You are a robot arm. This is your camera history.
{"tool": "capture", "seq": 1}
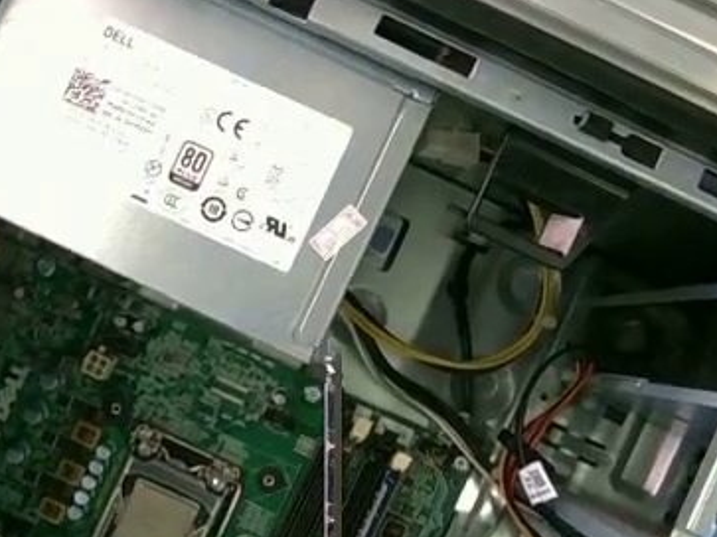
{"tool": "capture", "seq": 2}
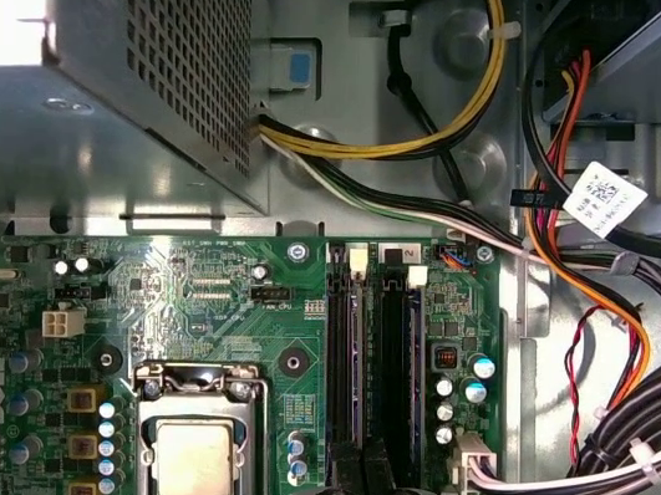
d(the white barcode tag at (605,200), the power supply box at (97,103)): 4.1 inches
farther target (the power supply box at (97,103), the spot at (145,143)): The spot at (145,143)
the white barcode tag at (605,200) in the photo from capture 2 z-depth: 4.4 inches
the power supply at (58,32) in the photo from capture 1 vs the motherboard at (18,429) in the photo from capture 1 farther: The motherboard
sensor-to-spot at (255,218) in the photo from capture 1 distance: 8.2 inches
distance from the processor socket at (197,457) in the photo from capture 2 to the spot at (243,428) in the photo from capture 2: 0.8 inches
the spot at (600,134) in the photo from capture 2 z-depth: 7.8 inches
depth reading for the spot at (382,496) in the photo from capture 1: 12.7 inches
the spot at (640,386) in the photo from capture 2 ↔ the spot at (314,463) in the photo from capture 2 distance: 4.6 inches
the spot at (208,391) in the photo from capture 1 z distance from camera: 13.4 inches
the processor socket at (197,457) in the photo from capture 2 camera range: 7.3 inches
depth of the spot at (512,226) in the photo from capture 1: 8.7 inches
